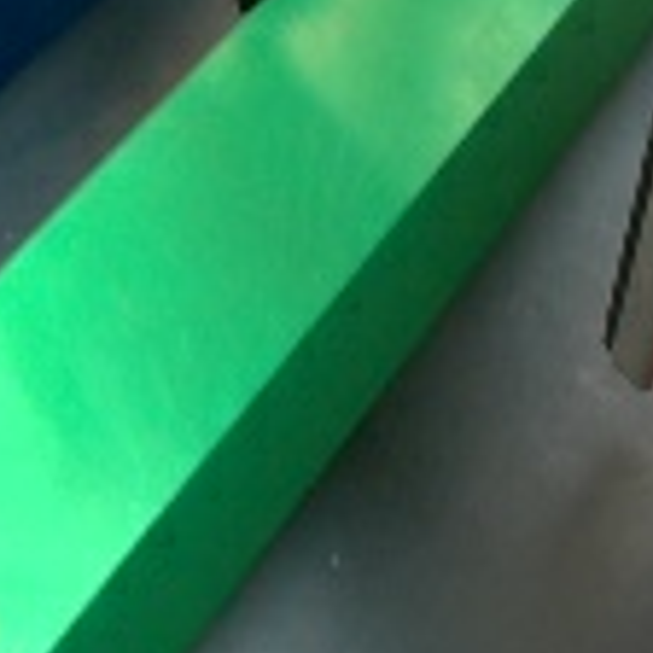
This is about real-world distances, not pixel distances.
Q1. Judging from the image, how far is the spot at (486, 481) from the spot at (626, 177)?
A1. ~2.3 in

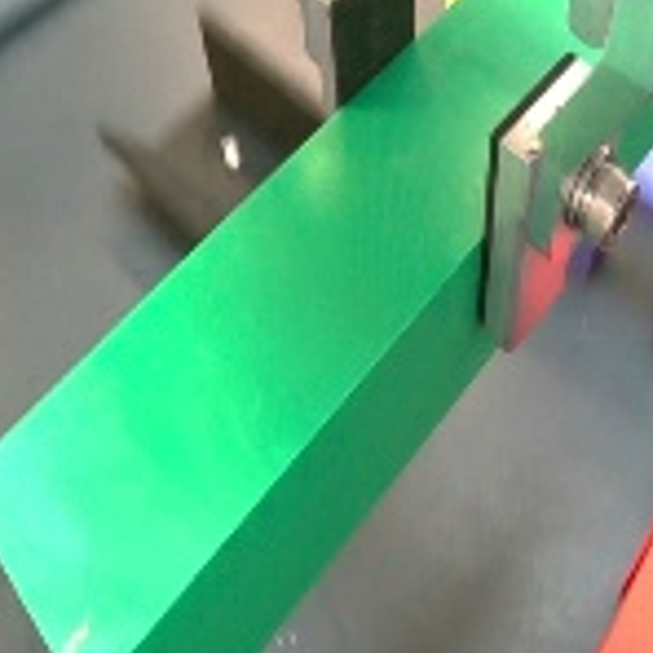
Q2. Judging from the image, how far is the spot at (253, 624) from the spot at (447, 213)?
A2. ~2.5 in

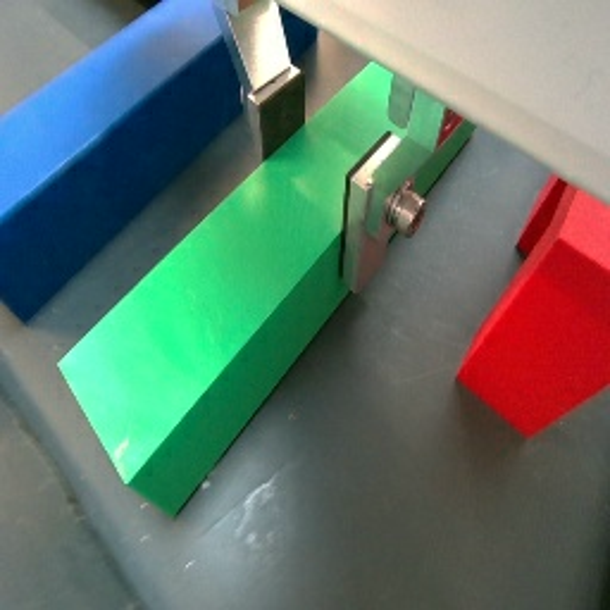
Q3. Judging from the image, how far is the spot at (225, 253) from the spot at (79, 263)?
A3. ~2.9 in

